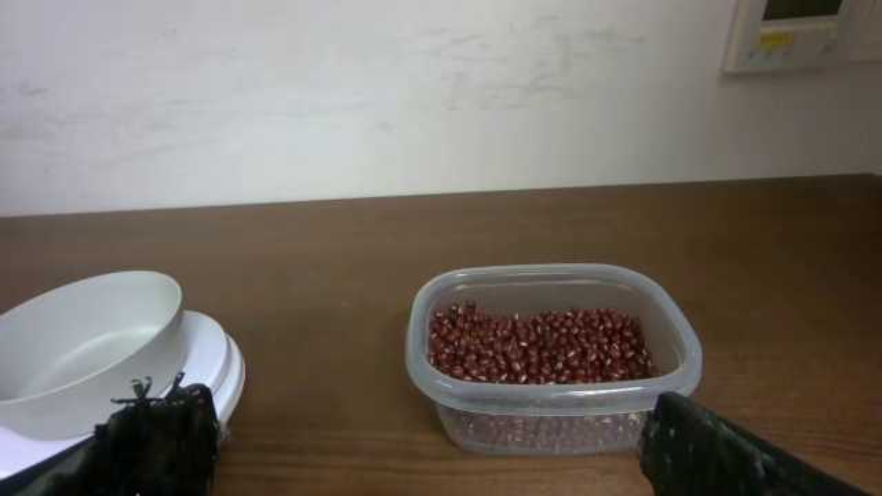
What would it take, sideways and vertically, for the arm to point at the bowl seen at [513, 419] in millimeters? Answer in a sentence.
Answer:
Correction is 40 mm right and 113 mm down.
Determine the axial distance between the fingertips and the bowl seen at [513, 419]. Measure in millimeters. Tell me briefly.
Answer:
Something like 109 mm.
